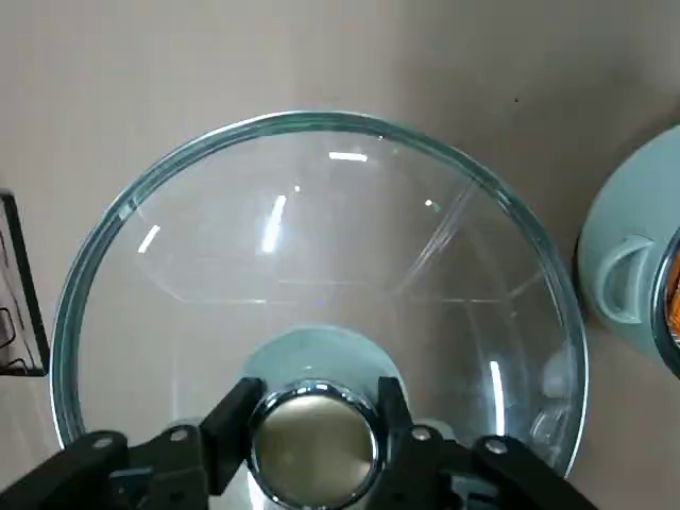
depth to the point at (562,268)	183 millimetres.
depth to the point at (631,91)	391 millimetres.
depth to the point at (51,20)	390 millimetres.
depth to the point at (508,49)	384 millimetres.
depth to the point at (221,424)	115 millimetres.
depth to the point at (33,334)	501 millimetres.
